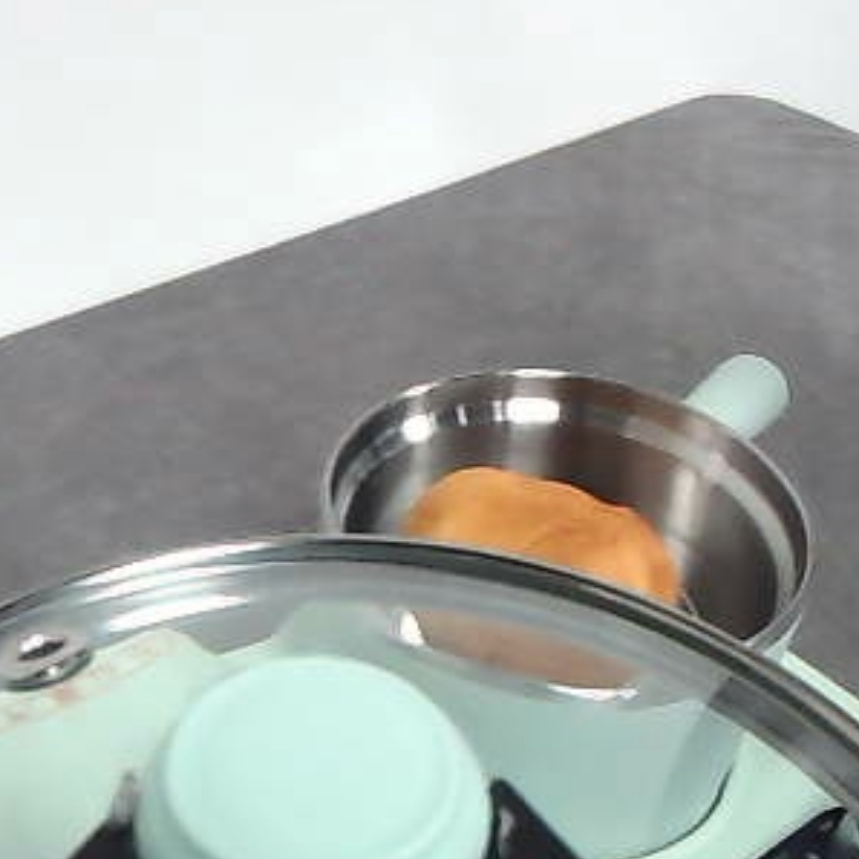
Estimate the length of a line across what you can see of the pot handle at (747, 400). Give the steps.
Physical size: about 3.1 cm
Edges: (715, 368), (770, 423)
Size in pixels = sqrt((770 - 715)^2 + (423 - 368)^2) = 78 px
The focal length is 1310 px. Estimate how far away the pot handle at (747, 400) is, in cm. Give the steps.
Depth = focal length * physical size / size in pixels = 1310 * 3.1 / 78 = 52.1 cm
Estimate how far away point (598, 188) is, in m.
0.92
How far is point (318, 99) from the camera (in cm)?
81.1
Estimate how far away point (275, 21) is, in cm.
76.1
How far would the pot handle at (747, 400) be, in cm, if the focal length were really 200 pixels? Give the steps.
Depth = focal length * physical size / size in pixels = 200 * 3.1 / 78 = 7.9 cm
